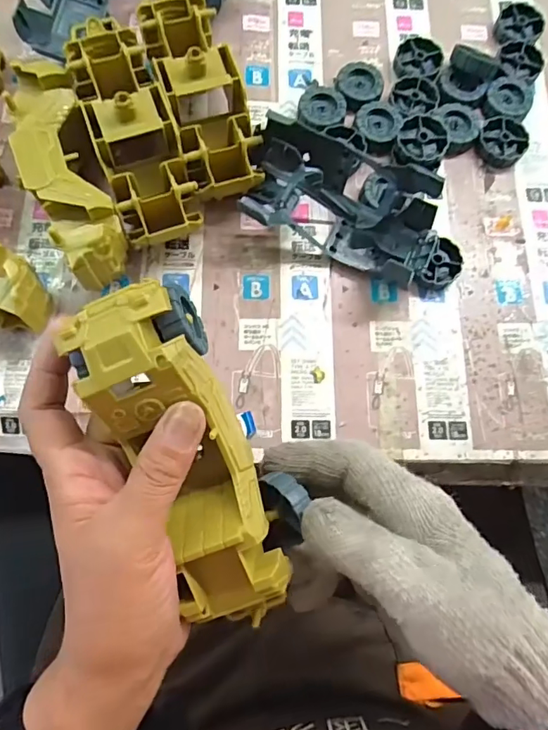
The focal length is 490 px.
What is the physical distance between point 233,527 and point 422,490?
9.9cm

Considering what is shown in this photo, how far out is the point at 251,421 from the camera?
1.121 feet

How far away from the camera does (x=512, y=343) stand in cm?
36.7

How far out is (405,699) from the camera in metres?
0.330

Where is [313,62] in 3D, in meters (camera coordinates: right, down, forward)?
(0.033, -0.256, 0.428)

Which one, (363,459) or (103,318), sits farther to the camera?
(363,459)

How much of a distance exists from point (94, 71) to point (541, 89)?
0.362 metres

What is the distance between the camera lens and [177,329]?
231mm

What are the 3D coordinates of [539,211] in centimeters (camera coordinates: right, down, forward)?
(21.0, -12.1, 39.9)

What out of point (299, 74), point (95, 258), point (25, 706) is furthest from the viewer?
point (299, 74)

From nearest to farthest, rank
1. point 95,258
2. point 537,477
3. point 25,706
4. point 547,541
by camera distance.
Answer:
point 25,706
point 95,258
point 537,477
point 547,541

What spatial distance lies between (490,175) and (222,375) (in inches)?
10.66

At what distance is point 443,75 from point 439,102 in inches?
1.00

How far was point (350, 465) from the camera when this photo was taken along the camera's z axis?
0.861 ft

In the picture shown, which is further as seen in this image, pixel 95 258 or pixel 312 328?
pixel 312 328

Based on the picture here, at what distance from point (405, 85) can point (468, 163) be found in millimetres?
83

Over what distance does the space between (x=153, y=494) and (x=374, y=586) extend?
0.109m

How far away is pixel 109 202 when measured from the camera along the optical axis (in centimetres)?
32.7

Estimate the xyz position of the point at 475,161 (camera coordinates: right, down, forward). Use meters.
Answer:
(0.163, -0.165, 0.409)

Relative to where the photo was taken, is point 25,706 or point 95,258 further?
point 95,258

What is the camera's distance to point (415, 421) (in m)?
0.347

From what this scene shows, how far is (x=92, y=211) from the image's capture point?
12.65 inches

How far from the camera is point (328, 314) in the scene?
14.41 inches
